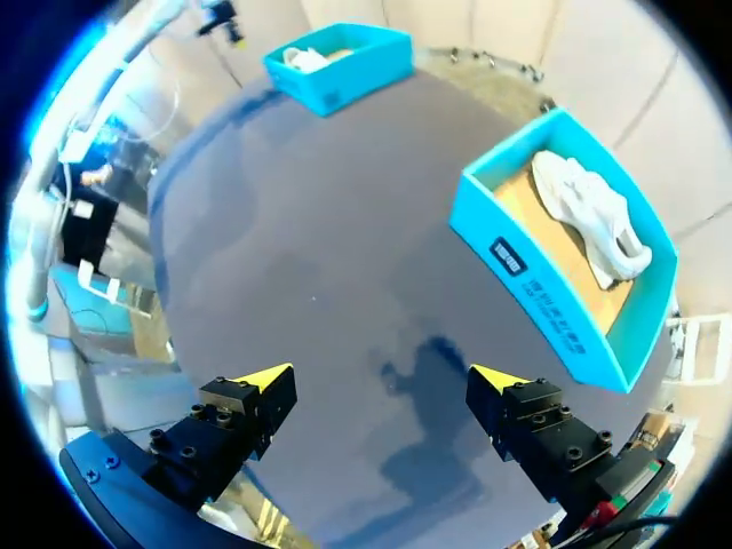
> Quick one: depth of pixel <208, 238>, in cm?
45.0 cm
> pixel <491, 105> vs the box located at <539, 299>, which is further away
pixel <491, 105>
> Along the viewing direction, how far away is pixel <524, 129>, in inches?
9.8 in
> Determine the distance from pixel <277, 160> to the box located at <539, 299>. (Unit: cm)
57.5 cm
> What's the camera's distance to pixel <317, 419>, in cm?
34.4 cm
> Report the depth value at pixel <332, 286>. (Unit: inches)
15.2 in
